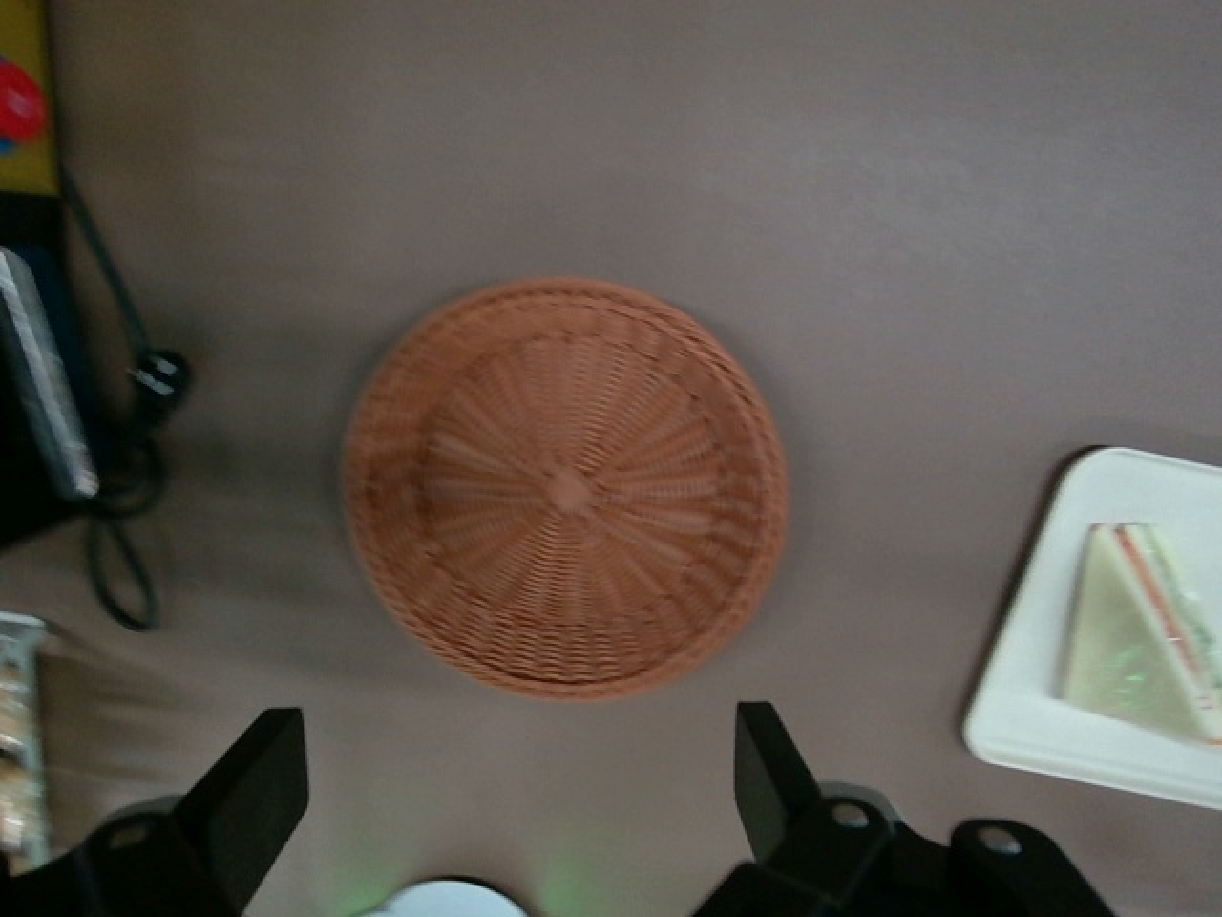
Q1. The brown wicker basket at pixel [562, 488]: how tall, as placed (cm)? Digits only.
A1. 5.4

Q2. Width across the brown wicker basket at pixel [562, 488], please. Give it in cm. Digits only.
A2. 29.1

